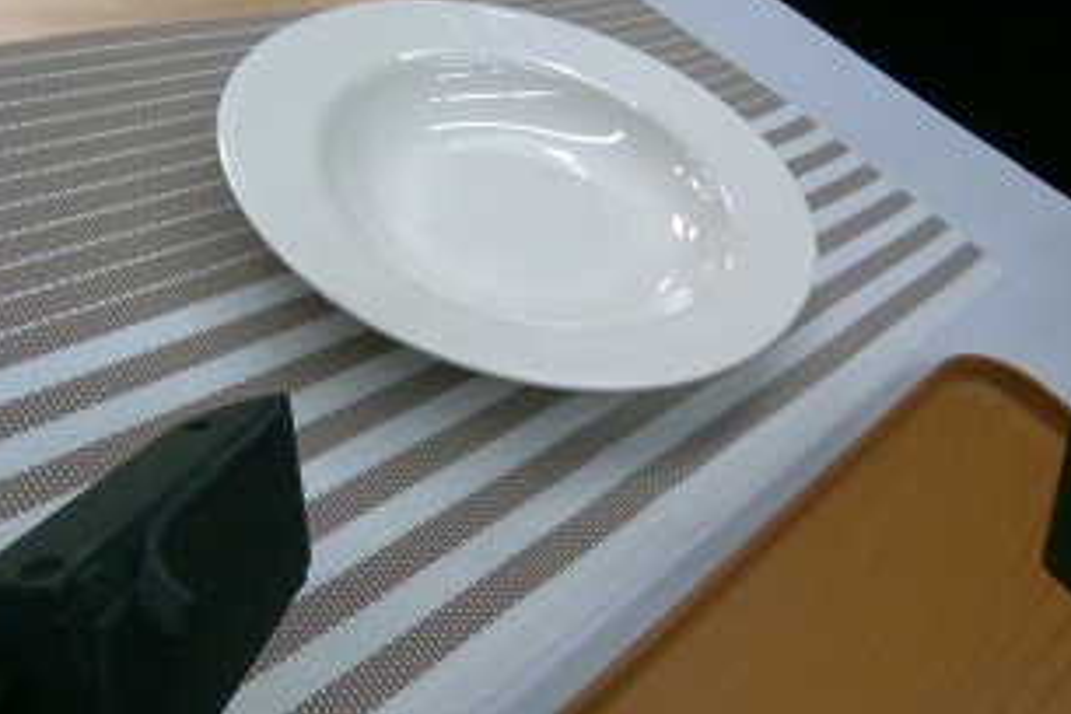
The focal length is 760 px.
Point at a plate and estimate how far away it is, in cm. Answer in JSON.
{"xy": [523, 183], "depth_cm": 31.0}
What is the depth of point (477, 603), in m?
0.20
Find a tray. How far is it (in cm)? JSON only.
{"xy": [908, 635], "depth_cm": 22.9}
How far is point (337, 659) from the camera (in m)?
0.18
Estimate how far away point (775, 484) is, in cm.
25.6
